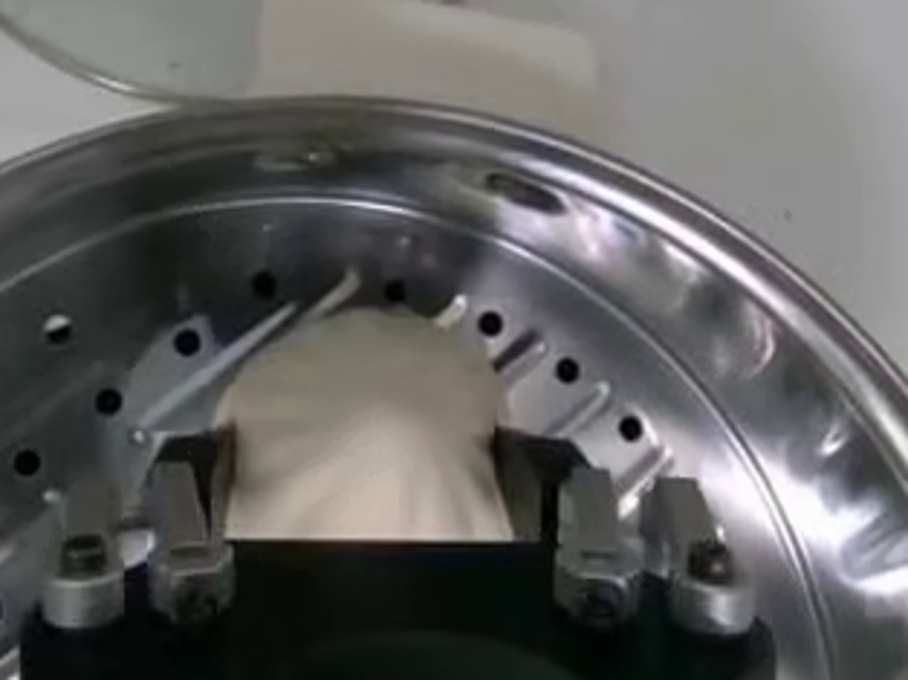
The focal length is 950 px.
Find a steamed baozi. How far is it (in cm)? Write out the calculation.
Location: (362, 441)
Edge pixels: (232, 423), (495, 423)
Size in pixels = 495 − 232 = 263 px
Actual size ≈ 6.5 cm
Depth = focal length × actual size / size in pixels = 950 × 6.5 / 263 = 23.5 cm
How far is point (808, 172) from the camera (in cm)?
44.2
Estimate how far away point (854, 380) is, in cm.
19.4
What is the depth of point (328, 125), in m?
0.20
